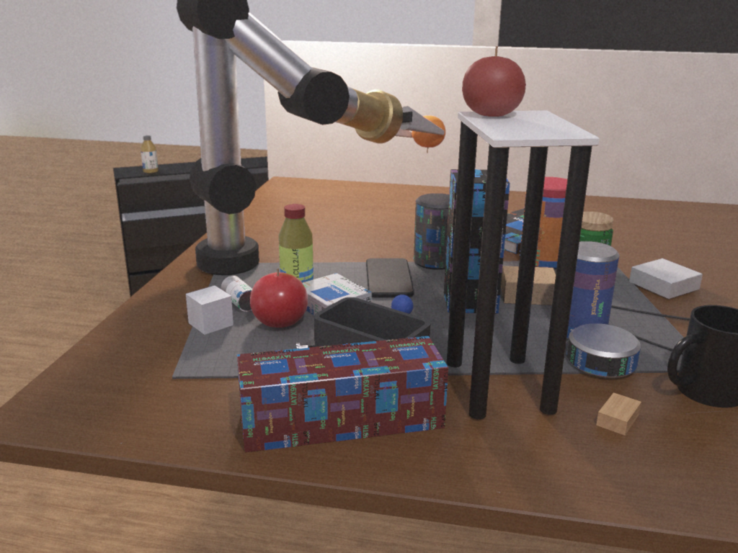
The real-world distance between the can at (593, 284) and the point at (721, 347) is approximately 171 mm.
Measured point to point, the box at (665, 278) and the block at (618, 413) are 387 mm apart.
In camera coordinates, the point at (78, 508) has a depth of 1944 mm.
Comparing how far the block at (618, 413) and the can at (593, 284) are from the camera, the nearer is the block.
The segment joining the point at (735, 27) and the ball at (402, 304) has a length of 3291 mm.
